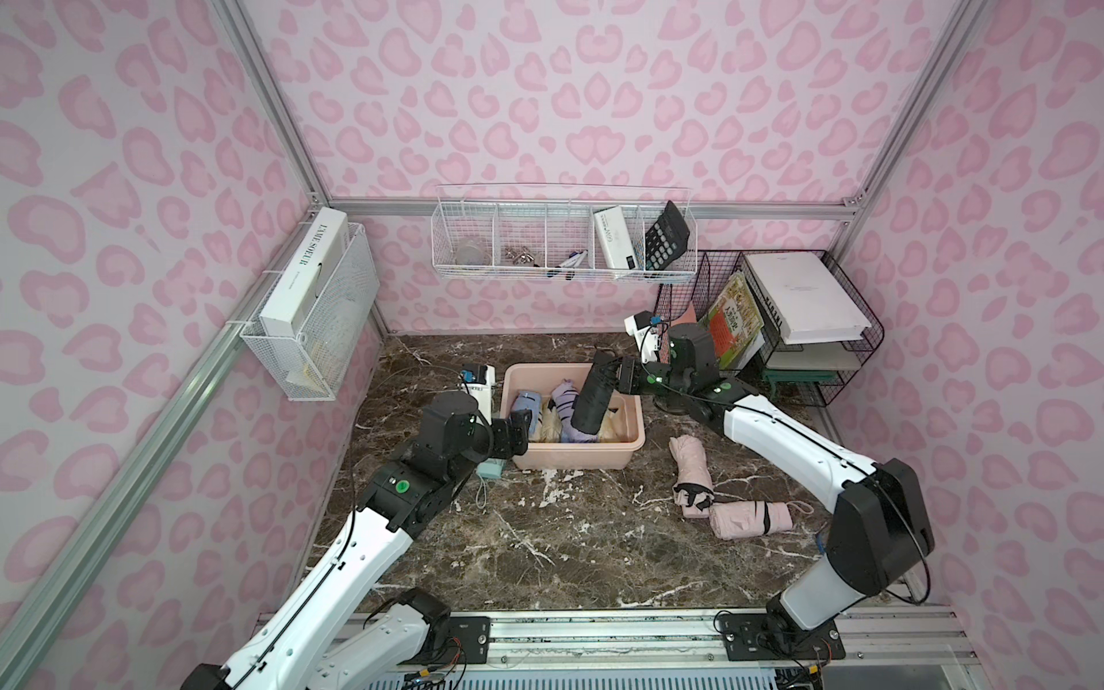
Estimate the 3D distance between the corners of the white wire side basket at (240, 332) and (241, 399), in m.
0.14
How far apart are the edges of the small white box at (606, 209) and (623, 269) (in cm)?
13.1
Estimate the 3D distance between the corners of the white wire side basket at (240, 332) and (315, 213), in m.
0.25
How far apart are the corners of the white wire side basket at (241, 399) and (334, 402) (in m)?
0.15
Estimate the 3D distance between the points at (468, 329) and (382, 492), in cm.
82.1
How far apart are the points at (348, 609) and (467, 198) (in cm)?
81.3
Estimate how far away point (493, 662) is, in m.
0.74
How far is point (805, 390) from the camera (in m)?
1.10
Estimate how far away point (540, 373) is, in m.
0.95
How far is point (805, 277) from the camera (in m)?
1.01
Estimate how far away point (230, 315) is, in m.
0.72
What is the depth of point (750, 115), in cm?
84.7
